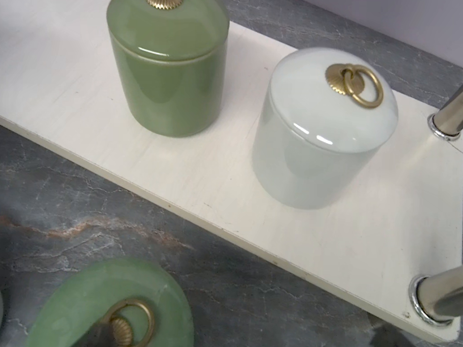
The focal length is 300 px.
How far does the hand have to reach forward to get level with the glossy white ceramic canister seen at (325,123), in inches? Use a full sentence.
The glossy white ceramic canister seen at (325,123) lies ahead of the gripper tips, along the gripper axis, by 3.4in.

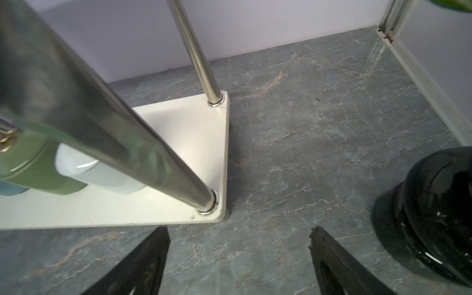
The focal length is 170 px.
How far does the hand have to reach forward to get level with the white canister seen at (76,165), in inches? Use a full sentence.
The white canister seen at (76,165) lies ahead of the gripper tips, along the gripper axis, by 3.0in.

